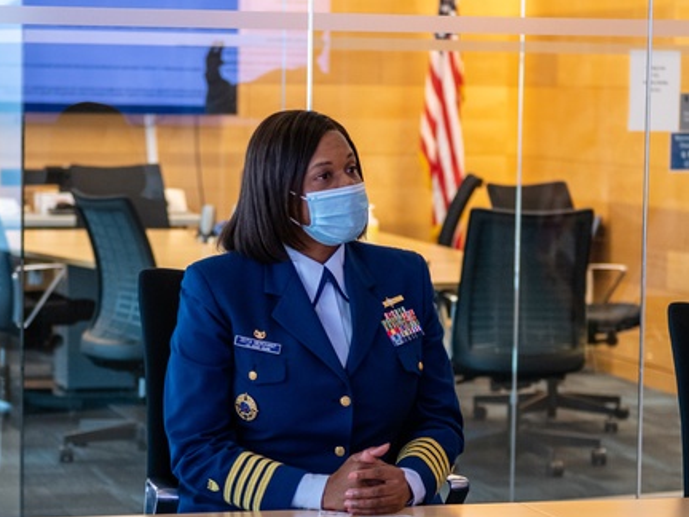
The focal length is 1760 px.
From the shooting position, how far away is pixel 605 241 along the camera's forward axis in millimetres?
6353

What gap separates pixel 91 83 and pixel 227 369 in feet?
7.66

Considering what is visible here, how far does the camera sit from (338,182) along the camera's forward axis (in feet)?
11.6

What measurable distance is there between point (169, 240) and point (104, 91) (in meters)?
0.53

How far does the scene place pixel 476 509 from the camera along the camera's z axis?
10.1ft

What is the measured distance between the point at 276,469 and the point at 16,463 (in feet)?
8.75

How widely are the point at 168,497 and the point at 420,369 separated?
0.59m

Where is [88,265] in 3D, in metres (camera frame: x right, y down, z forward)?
(-0.83, 0.02, 5.73)

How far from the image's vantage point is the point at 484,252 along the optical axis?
6.22m

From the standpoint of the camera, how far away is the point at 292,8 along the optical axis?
574cm

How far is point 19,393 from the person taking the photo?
18.8 feet

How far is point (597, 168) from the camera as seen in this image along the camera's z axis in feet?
20.5

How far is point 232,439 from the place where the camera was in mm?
3427

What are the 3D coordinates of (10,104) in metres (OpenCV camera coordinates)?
(-1.05, -0.48, 5.51)

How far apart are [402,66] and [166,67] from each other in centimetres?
81

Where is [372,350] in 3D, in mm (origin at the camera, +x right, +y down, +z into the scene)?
(56, 185, 3555)

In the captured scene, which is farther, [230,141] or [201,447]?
[230,141]

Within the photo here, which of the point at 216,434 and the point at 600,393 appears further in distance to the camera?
the point at 600,393

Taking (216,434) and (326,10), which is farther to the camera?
(326,10)

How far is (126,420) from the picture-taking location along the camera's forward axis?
5900 millimetres

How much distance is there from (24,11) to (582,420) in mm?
2476
